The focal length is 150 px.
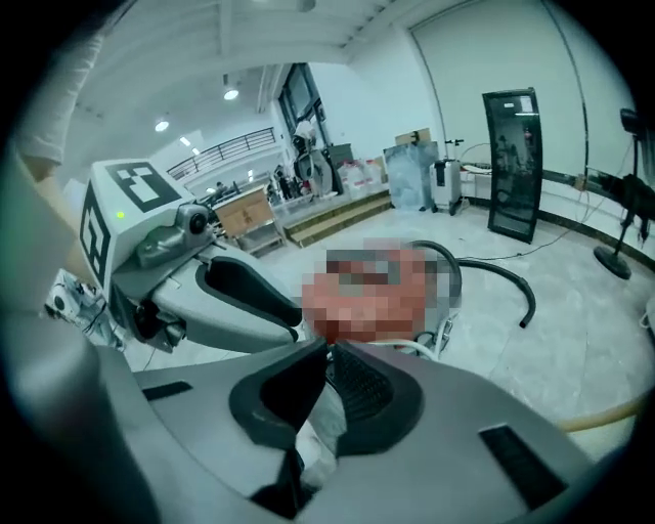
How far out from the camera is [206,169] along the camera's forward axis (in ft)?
16.83

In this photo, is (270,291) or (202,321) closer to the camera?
(202,321)

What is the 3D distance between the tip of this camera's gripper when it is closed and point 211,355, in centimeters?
106.0

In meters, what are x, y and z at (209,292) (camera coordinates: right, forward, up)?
(-0.087, 0.092, -0.020)

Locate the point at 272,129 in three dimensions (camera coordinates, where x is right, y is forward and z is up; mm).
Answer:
(-2794, 5733, 6449)

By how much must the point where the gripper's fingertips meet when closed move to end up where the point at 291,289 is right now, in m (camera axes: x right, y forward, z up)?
(-0.292, 1.020, -0.138)

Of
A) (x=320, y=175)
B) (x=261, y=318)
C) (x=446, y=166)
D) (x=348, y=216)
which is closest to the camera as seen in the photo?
(x=261, y=318)

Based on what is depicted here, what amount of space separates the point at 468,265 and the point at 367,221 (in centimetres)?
129.6

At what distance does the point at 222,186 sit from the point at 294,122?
3678mm

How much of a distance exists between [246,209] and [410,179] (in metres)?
1.96

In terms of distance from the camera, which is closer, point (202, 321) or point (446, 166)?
point (202, 321)

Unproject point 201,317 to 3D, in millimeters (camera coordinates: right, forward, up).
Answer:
(-83, 78, -34)

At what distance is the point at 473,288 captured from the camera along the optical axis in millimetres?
616

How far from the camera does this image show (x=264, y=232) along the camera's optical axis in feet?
6.58

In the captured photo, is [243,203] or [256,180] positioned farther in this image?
[256,180]

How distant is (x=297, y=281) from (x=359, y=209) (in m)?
1.45

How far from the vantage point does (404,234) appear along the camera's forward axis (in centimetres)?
130.9

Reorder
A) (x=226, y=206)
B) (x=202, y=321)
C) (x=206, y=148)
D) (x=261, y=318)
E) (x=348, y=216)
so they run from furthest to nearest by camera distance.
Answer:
(x=206, y=148), (x=348, y=216), (x=226, y=206), (x=261, y=318), (x=202, y=321)

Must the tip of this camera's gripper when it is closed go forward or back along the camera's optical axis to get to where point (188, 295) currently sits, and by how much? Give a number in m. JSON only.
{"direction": "back", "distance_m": 0.026}

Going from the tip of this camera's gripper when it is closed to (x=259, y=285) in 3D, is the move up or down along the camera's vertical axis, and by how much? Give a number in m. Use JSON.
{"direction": "up", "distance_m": 0.033}

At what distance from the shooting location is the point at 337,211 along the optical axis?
6.940 feet

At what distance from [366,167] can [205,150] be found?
7.57 metres

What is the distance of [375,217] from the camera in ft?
6.30

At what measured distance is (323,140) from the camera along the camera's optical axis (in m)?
3.92

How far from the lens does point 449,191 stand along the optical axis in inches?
49.31

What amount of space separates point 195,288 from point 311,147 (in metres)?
2.98

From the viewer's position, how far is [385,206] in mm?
2061
